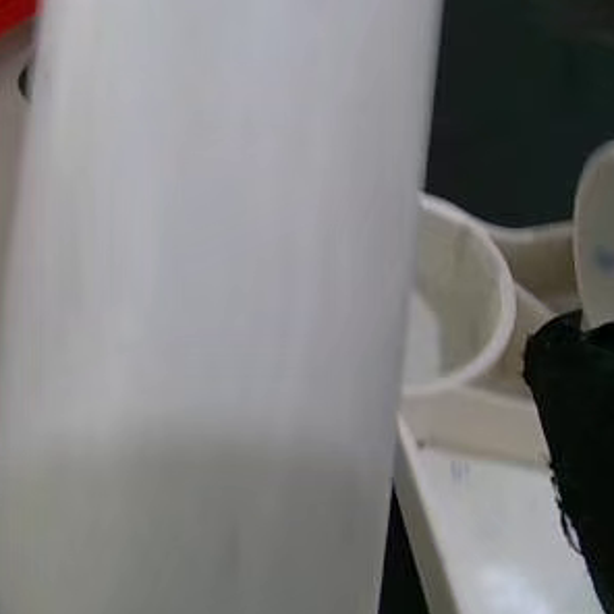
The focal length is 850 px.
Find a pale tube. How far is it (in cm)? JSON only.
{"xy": [191, 403], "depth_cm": 7.6}
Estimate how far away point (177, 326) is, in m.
0.076
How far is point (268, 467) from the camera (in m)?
0.077
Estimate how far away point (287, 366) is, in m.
0.078
